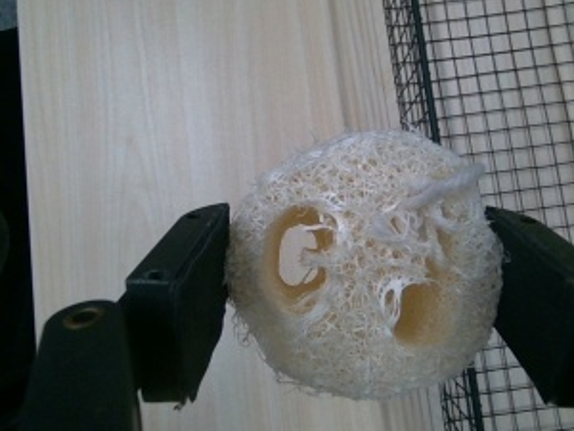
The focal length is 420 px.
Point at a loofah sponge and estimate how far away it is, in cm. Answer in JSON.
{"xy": [368, 320], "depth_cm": 8.3}
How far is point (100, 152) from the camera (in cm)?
26.9
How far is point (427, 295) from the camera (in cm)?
8.7
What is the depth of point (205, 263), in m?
0.08
